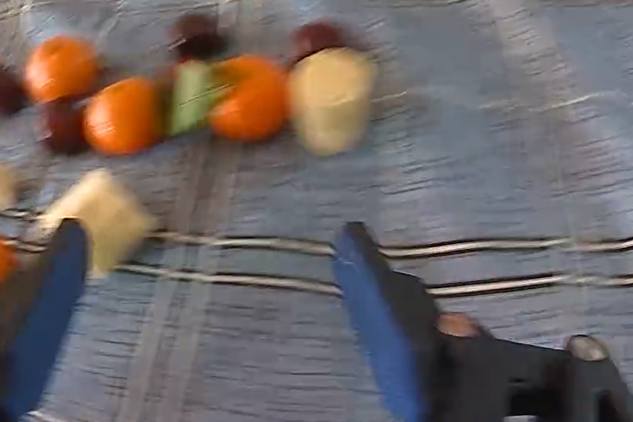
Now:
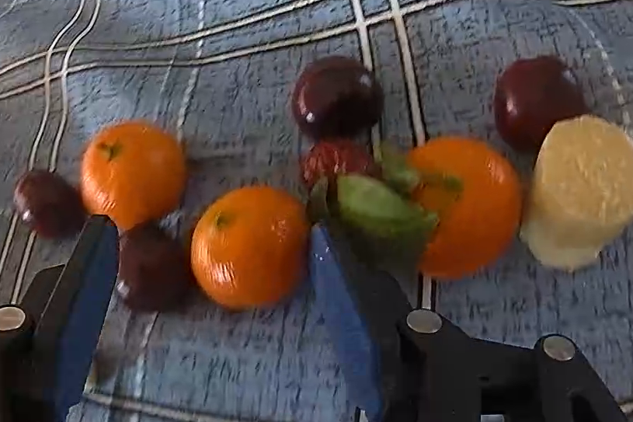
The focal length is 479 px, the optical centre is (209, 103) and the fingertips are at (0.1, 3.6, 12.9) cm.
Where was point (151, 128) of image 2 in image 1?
[78, 43]
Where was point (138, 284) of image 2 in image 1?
[52, 135]
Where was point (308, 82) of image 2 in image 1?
[182, 22]
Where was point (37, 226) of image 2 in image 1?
out of view
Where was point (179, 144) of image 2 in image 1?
[95, 57]
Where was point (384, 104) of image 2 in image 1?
[232, 46]
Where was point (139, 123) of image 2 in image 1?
[71, 40]
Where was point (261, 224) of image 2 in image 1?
[131, 100]
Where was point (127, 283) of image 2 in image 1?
[45, 133]
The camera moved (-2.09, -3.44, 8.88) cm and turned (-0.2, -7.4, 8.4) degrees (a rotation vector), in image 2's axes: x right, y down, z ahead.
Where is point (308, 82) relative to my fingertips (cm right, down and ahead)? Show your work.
Match in image 1: (182, 22)
Lens distortion: small
With the camera's turn undone = (182, 22) rotated by (0.2, 7.4, -8.4) degrees = (232, 21)
Shift in x = 232 - 308 = -76 px
Pixels from centre = 232 - 209 = 23 px
Depth = (focal length · move right - pixels from centre · move ahead) / shift = (479 · (-2.09) - 23 · 8.88) / (-76) = (-1001.11 - 204.24) / (-76) = -1205.35 / (-76) = 15.9 cm
Right of the camera = (x - centre x) · depth / focal length = (308 - 209) · 15.9 / 479 = 3.3 cm
Down from the camera = (y - centre y) · depth / focal length = (82 - 103) · 15.9 / 479 = -0.7 cm
Offset = (right, down, depth) - fingertips = (3.3, -0.7, 15.9) - (0.1, 3.6, 12.9) = (3.2, -4.3, 3.0) cm
Between the fingers? no
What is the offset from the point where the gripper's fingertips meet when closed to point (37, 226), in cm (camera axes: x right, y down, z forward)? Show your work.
Match in image 1: out of view, so can't triangulate
Depth by eye ≈ 17.1 cm
Right of the camera ≈ -6.6 cm
Down from the camera ≈ 4.7 cm
Offset = (right, down, depth) - fingertips = (-6.6, 4.7, 17.1) - (0.1, 3.6, 12.9) = (-6.7, 1.1, 4.2) cm
Between the fingers? no
